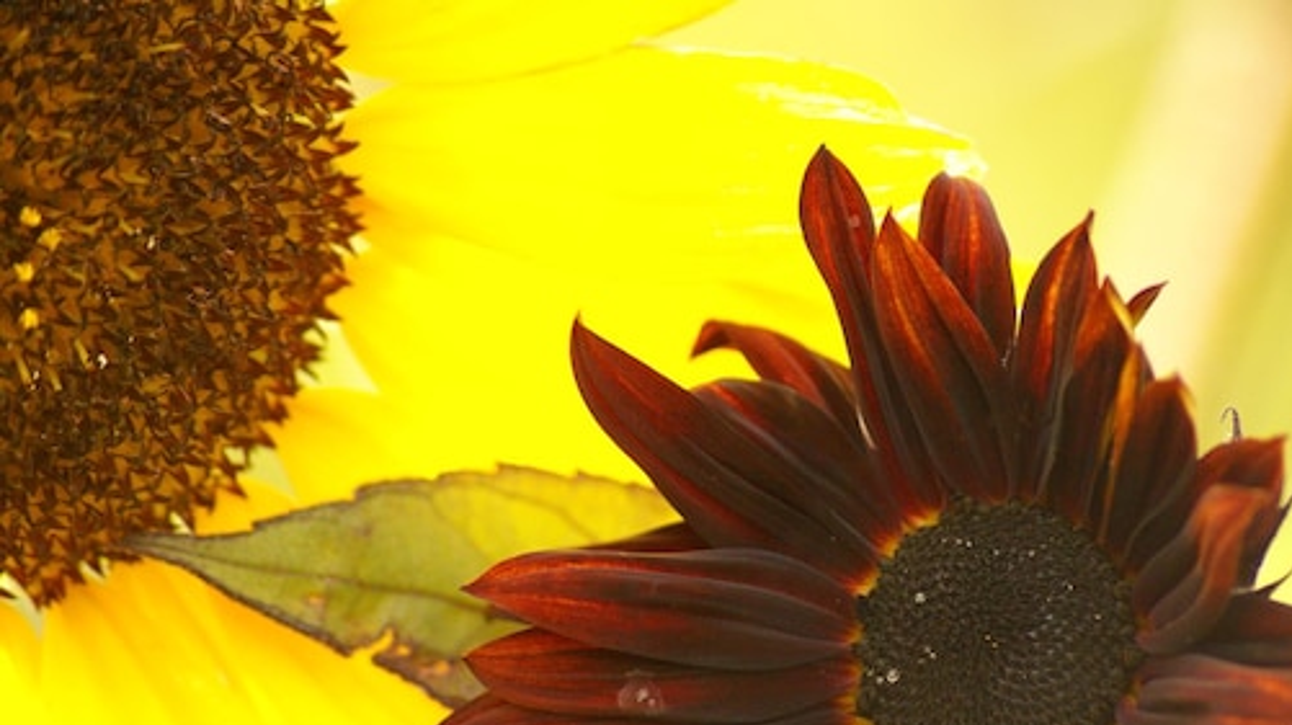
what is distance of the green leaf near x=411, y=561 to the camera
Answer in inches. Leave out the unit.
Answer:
16.1
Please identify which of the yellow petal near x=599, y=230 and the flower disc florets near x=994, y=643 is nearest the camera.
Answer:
flower disc florets
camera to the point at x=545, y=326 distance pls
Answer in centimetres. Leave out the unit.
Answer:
46.9
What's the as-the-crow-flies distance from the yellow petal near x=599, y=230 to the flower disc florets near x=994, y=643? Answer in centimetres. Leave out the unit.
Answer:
9.2
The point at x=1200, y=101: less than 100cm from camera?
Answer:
Yes
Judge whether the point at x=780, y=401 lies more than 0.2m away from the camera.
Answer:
Yes
